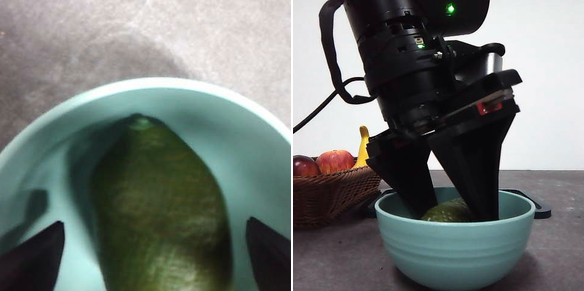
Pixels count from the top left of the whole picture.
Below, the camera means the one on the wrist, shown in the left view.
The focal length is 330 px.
sideways and up-down TCP shift to the bowl at pixel 262,171:
41 millimeters right, 16 millimeters up
fingertip-to-avocado at pixel 162,222 distance:
19 millimeters
distance camera to the bowl at pixel 262,171:
132 millimeters
